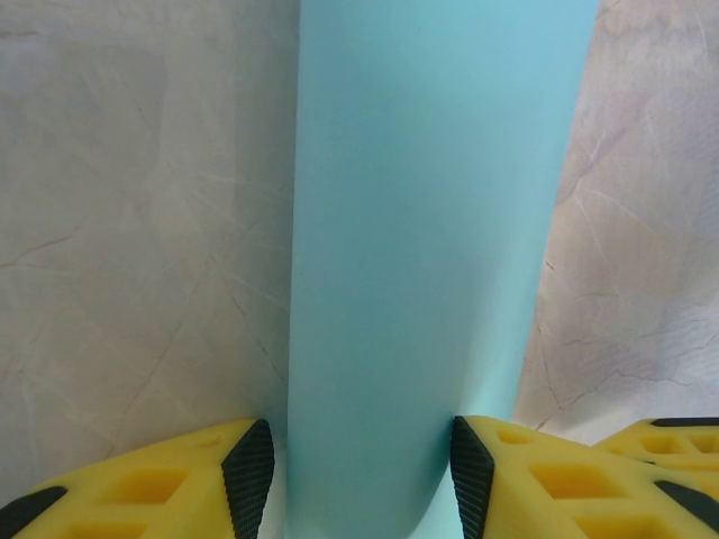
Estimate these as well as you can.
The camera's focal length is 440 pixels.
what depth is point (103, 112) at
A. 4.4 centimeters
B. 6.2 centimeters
B.

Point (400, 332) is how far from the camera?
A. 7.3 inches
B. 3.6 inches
B.

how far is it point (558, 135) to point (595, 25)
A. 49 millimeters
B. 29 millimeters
B.

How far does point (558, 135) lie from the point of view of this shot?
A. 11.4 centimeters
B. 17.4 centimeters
A.

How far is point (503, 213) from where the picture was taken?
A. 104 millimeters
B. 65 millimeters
A.

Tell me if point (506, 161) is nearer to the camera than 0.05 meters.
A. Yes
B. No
B.

